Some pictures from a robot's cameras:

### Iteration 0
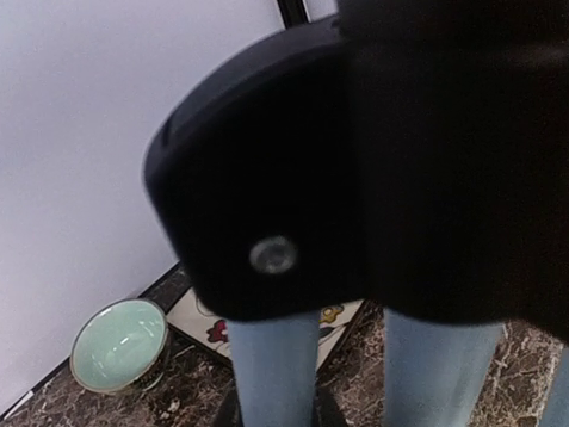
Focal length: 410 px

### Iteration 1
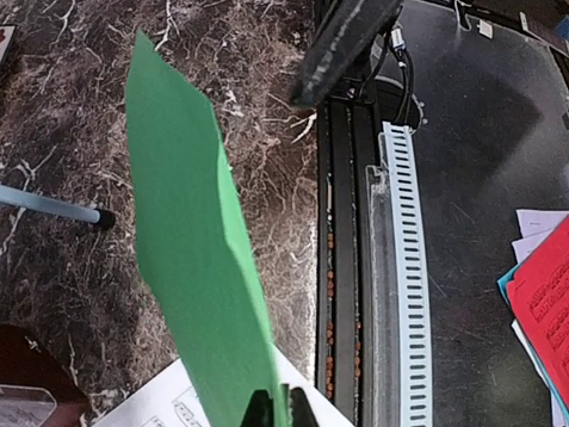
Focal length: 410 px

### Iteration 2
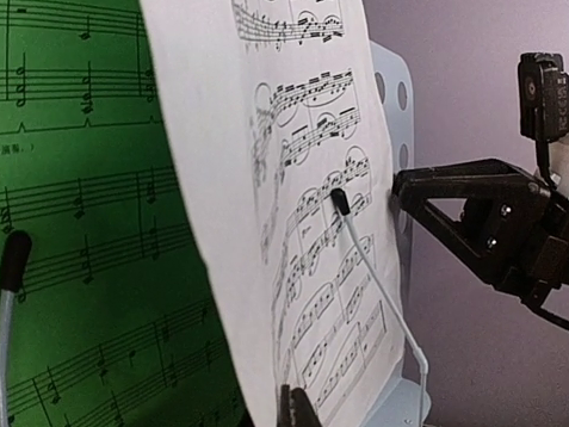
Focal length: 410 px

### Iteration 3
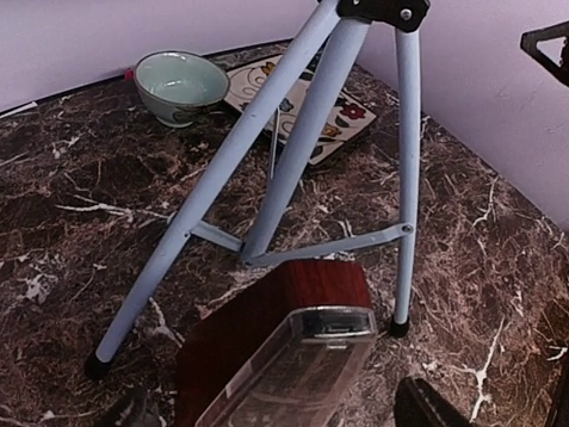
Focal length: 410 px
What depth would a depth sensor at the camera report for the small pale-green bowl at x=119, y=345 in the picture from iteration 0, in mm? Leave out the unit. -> 420
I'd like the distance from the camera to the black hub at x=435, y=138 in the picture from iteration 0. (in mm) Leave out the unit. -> 39
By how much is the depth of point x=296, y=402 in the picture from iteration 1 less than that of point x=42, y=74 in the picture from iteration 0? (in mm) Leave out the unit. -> 307
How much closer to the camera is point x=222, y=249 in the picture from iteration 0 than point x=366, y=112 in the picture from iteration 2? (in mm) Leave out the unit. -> 162
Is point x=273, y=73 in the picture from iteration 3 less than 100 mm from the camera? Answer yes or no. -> No
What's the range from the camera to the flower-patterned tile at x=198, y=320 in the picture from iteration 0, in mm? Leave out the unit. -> 452
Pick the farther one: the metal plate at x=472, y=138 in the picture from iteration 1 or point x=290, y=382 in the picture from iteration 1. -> metal plate at x=472, y=138 in the picture from iteration 1
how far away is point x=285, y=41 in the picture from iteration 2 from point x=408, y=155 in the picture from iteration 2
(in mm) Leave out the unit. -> 172
